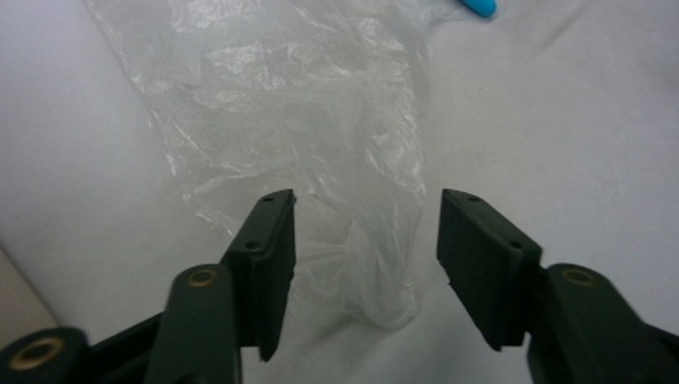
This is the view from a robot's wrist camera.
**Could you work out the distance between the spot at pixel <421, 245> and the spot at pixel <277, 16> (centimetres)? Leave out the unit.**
12.2

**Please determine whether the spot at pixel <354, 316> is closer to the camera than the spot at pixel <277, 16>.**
Yes.

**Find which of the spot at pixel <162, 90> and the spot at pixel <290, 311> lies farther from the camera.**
spot at pixel <162, 90>

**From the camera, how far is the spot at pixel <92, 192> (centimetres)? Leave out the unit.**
13.4

